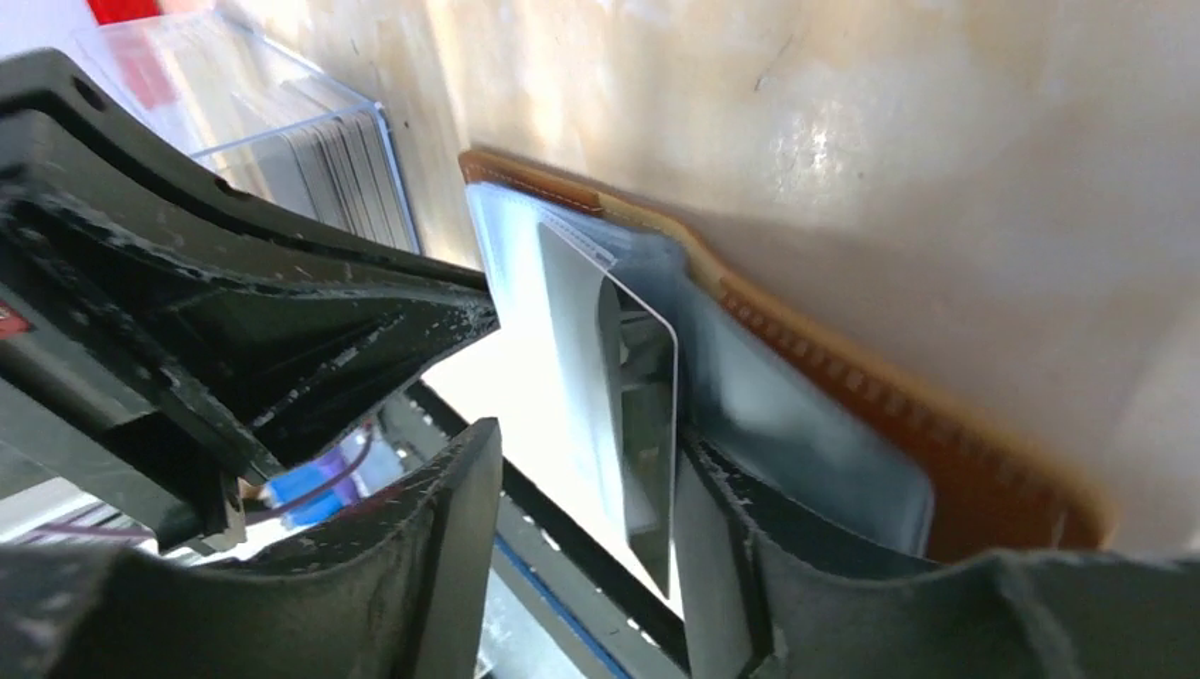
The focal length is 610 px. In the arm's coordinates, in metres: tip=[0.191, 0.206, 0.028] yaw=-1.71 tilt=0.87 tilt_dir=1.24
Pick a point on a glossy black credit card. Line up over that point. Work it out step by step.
Glossy black credit card: at (637, 426)
Going straight down, the gripper lands at: (601, 417)
Gap right in the picture ≈ 0.012 m
Gap up in the picture ≈ 0.008 m
Picture right, in the arm's axes = (cos(yaw), sin(yaw)) = (cos(-1.71), sin(-1.71)) = (-0.139, -0.990)
Picture up, in the arm's axes = (-sin(yaw), cos(yaw)) = (0.990, -0.139)
Move = gap right × picture right + gap up × picture up = 0.012 × (-0.139, -0.990) + 0.008 × (0.990, -0.139) = (0.006, -0.013) m
New position = tip + move = (0.191, 0.206) + (0.006, -0.013) = (0.197, 0.193) m
Distance to move = √(0.006² + (-0.013)²) = 0.014 m
Lined up before the move (within 0.02 m)? 0.014 < 0.02, so yes
